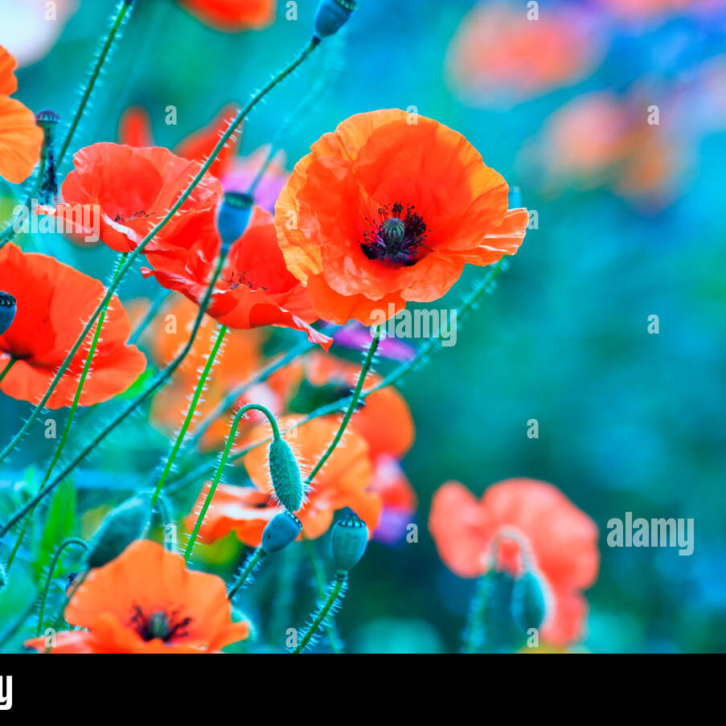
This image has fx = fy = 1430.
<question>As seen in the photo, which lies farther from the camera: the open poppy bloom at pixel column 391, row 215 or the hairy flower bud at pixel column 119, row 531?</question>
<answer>The open poppy bloom, by depth.</answer>
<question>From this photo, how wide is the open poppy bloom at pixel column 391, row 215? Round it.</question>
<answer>Best guess: 3 in.</answer>
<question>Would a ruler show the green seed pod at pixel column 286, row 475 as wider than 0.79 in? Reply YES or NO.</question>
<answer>NO.</answer>
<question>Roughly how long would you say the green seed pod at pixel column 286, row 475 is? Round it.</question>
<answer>I'd guess 1 in.</answer>
